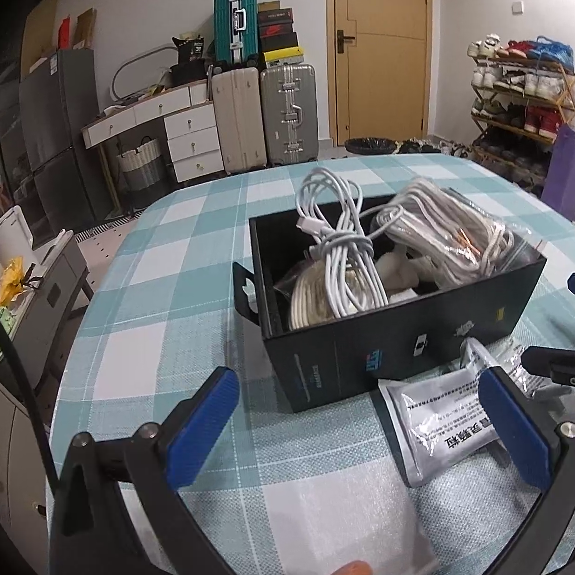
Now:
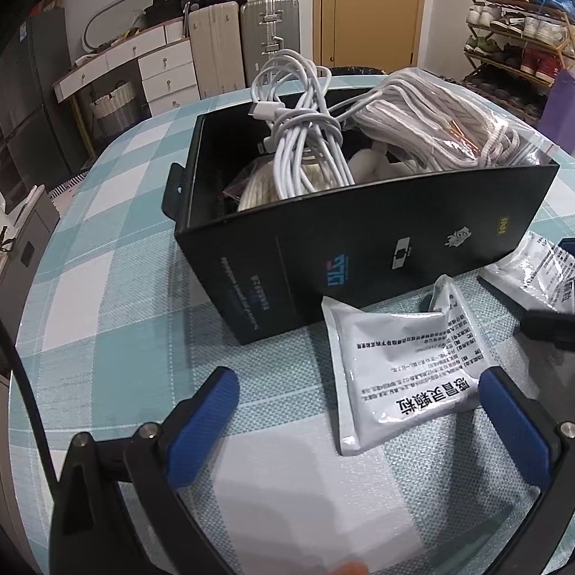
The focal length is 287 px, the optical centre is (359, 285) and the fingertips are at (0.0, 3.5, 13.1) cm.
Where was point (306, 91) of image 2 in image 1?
[344, 211]
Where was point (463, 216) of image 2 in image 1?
[468, 312]
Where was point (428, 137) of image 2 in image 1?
[440, 245]
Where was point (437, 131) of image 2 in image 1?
[448, 240]
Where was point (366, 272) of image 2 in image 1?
[394, 359]
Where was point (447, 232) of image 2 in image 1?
[455, 326]
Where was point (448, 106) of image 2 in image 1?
[456, 214]
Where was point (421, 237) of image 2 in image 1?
[436, 331]
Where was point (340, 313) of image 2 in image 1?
[393, 388]
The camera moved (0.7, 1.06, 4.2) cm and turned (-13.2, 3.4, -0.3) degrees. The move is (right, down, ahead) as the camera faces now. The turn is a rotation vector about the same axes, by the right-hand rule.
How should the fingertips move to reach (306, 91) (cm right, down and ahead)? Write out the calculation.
Same point in image 1: (344, 211)
Lens distortion: too large to triangulate
Depth ~ 11.4 cm
Right of the camera ~ -2.6 cm
Down from the camera ~ -9.4 cm
Offset = (right, down, depth) - fingertips = (-2.6, -9.4, 11.4) - (0.0, 3.5, 13.1) = (-2.6, -12.9, -1.7) cm
Would the fingertips close on that exact spot? no
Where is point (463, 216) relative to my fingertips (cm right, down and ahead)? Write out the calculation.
Same point in image 1: (468, 312)
Lens distortion: too large to triangulate
Depth ~ 11.8 cm
Right of the camera ~ 4.6 cm
Down from the camera ~ -3.1 cm
Offset = (right, down, depth) - fingertips = (4.6, -3.1, 11.8) - (0.0, 3.5, 13.1) = (4.6, -6.6, -1.3) cm
Would the fingertips close on that exact spot? no
